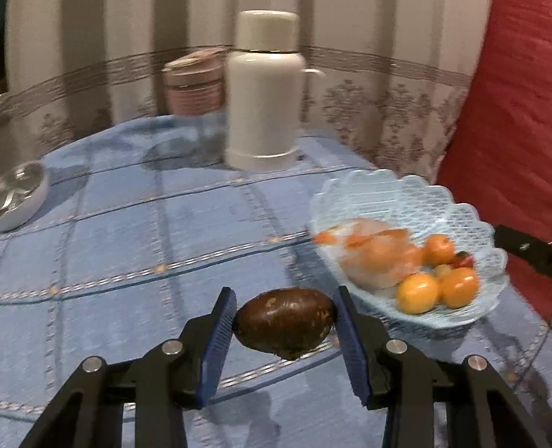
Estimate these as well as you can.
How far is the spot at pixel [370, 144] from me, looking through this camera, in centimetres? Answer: 79.3cm from the camera.
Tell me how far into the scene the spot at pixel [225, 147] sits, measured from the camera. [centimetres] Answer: The spot at pixel [225, 147] sits about 43.3cm away.
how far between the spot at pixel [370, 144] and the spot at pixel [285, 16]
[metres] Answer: ~0.564m
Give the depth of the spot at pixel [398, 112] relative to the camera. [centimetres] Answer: Depth: 70.5cm.
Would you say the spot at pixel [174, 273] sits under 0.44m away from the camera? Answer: Yes
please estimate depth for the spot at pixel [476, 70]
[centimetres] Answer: Its depth is about 76.4cm.
